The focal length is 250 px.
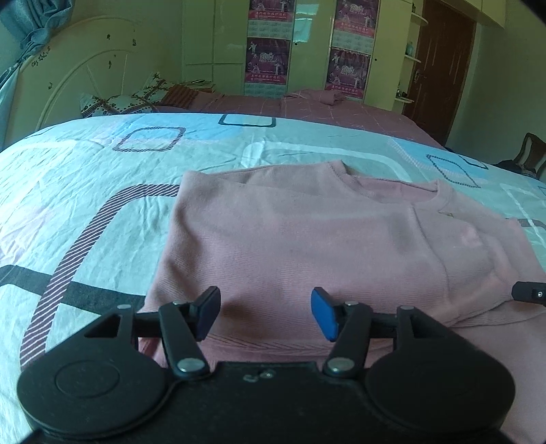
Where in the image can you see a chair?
(527,155)

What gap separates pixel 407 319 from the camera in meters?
0.08

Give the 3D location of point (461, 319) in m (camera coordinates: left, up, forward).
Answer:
(-0.156, -0.070, 0.151)

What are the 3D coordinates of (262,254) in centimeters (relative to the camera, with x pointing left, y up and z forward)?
(0.4, -1.8, 20.0)

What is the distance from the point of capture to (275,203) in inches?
9.88

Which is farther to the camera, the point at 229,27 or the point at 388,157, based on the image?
the point at 229,27

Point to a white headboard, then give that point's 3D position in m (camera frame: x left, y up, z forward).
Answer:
(103, 73), at (0.804, 0.782, 0.873)

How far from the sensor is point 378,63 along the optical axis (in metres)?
1.82

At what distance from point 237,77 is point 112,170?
216.5 centimetres

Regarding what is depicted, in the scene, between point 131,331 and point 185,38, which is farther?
point 185,38

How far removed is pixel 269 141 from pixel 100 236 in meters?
0.28

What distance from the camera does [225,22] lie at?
163.1cm

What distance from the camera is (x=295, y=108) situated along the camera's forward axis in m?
1.36

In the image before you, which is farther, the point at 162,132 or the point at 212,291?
the point at 162,132

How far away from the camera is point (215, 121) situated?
43.2cm

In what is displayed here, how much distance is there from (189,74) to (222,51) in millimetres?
373

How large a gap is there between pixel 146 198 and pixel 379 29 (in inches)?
98.61

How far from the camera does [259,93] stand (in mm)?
2100

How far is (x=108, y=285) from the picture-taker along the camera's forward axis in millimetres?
166
